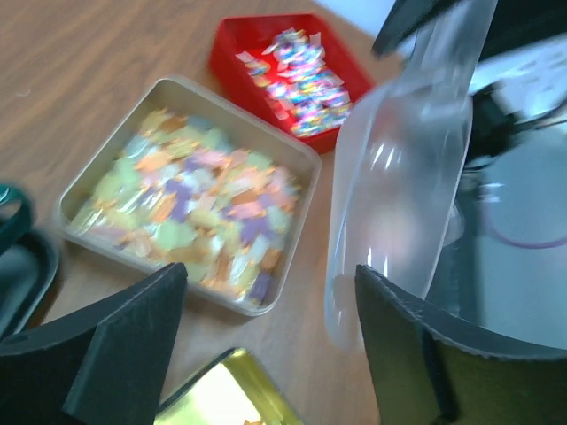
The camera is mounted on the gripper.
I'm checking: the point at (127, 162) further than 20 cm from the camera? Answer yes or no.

Yes.

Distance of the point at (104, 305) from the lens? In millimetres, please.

Looks like 95 mm.

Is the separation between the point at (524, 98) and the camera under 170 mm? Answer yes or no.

No.

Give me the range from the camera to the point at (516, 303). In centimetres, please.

About 49.0 cm from the camera.

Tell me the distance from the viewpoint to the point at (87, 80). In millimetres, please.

That's 360 mm.

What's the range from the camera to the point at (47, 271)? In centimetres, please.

Maybe 25.9 cm.

